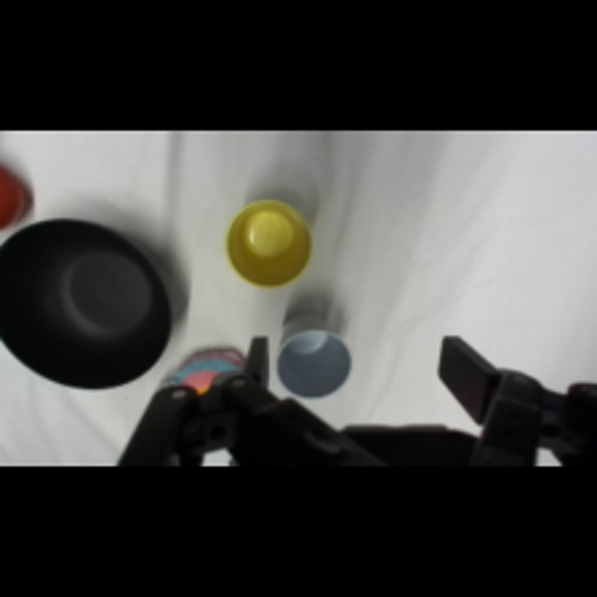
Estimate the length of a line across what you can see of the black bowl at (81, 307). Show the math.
Real size ≈ 16.7 cm
Edges: (85, 225), (85, 387)
Apparent size = 387 − 225 = 162 px
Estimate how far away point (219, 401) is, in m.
0.104
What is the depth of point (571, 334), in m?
0.430
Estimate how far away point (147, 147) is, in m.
0.331
